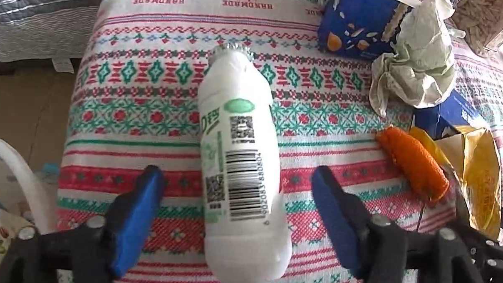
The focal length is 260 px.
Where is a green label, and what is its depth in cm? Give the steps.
Position in the image: (237, 105)
Opposite edges: (224, 105), (254, 105)
Size in pixels = 254 − 224 = 30 px
Actual size ≈ 1.3 cm
Depth = focal length × actual size ÷ size in pixels = 260 × 1.3 ÷ 30 = 11.3 cm
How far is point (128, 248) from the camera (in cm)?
6.8
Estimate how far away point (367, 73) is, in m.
0.180
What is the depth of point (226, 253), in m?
0.087
